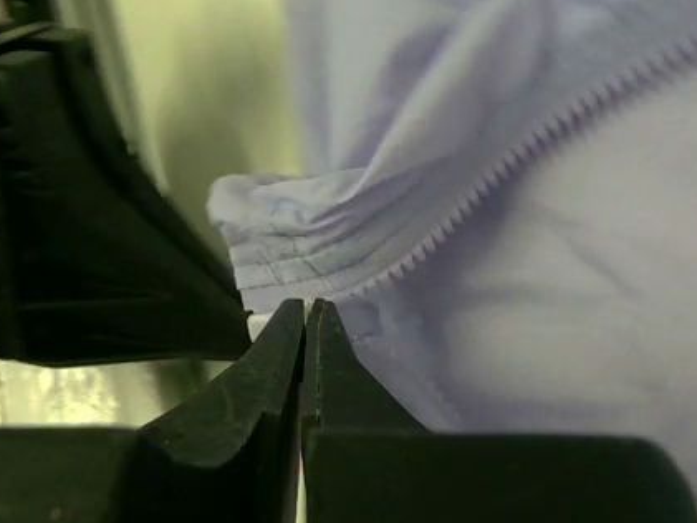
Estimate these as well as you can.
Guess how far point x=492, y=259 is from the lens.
0.18 m.

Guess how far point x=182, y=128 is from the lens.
0.27 m.

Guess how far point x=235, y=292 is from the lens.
0.22 m.

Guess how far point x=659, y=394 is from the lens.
0.15 m.

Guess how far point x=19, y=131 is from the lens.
0.18 m.

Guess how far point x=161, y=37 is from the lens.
0.27 m.

